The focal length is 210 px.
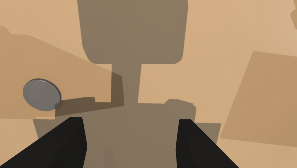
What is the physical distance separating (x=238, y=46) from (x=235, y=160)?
0.080 metres

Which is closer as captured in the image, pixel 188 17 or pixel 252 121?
pixel 188 17

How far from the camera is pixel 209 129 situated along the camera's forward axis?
0.423ft

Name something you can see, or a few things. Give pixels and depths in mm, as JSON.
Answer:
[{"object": "coin", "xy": [42, 94], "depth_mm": 116}]

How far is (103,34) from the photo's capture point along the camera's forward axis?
10.1 centimetres

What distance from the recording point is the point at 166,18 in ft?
0.320

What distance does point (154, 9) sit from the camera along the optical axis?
96 millimetres

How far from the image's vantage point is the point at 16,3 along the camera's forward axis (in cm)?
9.5

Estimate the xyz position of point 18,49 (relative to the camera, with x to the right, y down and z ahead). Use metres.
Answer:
(-0.064, -0.017, 0.105)

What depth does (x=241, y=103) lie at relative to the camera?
0.393 feet

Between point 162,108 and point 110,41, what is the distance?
47 mm

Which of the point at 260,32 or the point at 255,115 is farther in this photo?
the point at 255,115

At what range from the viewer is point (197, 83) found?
0.114 m

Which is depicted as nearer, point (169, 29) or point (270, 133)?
point (169, 29)

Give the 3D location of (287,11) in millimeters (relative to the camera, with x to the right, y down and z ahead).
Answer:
(62, -32, 96)

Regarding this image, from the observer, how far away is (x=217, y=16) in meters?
0.097

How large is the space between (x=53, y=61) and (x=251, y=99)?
0.354ft

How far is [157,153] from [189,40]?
7.8 cm
